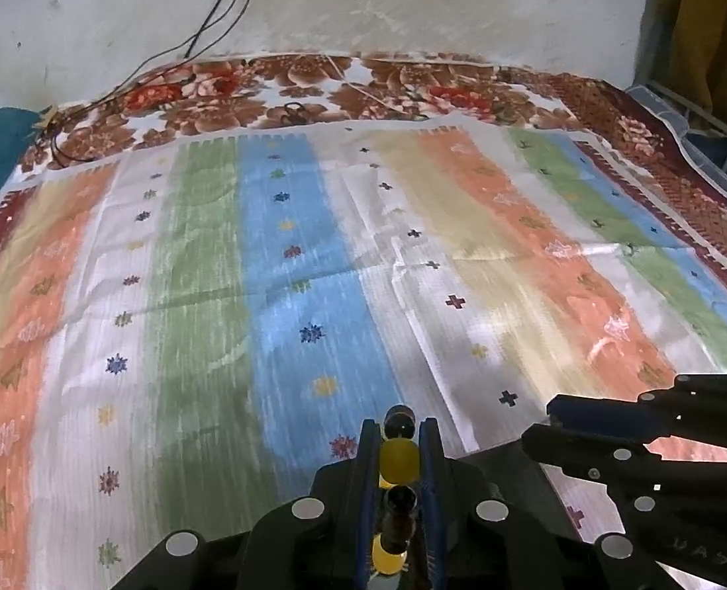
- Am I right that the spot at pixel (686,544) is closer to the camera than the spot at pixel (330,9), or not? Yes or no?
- yes
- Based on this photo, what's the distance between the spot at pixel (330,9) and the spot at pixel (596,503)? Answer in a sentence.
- It comes to 103.5 centimeters.
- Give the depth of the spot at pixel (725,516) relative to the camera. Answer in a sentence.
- I'd say 7.0 centimeters.
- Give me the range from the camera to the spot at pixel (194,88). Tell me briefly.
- 78.3 centimeters.
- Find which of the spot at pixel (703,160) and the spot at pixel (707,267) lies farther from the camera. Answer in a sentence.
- I'd go with the spot at pixel (703,160).
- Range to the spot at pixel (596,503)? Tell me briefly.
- Looks like 24.3 centimeters.
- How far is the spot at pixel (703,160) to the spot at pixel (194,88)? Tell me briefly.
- Roughly 135.6 centimeters.
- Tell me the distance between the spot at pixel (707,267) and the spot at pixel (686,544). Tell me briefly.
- 69.9 centimeters
